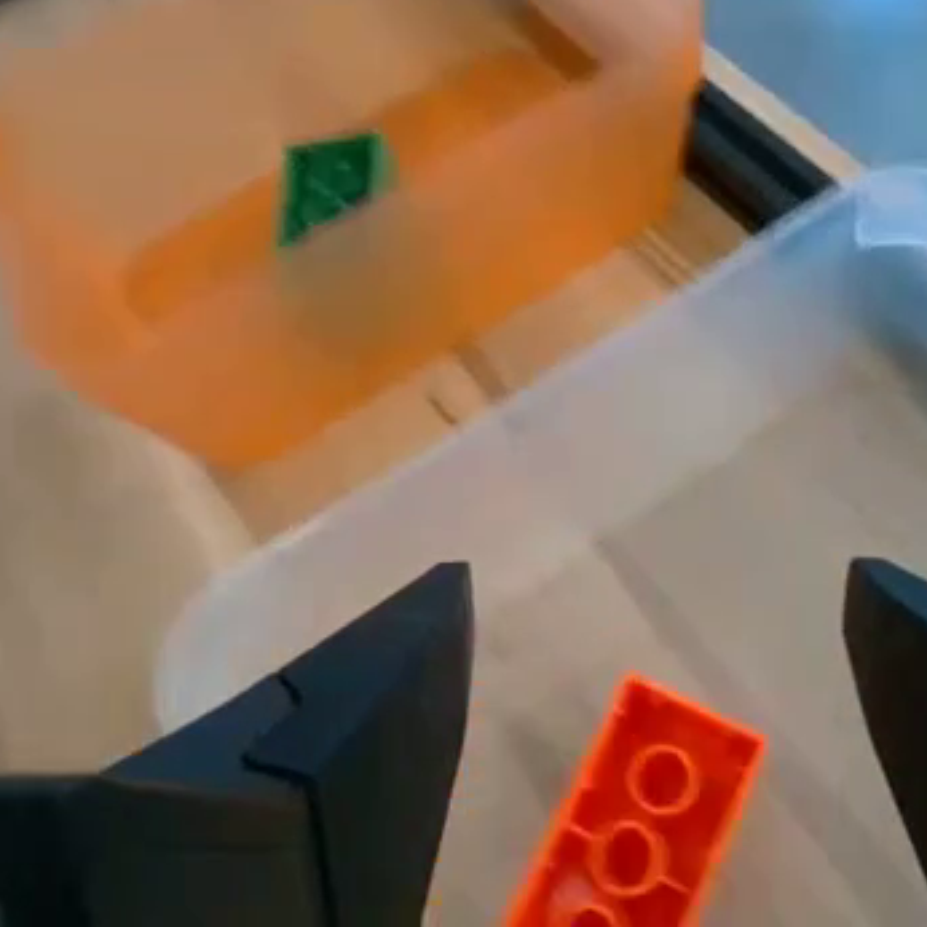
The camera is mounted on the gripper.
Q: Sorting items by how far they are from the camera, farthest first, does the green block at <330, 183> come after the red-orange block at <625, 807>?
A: no
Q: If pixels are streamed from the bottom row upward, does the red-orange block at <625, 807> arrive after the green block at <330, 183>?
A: no
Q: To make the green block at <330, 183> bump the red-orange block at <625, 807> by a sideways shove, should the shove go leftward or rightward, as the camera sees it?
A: rightward
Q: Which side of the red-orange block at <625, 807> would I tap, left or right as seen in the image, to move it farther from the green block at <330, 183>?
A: left
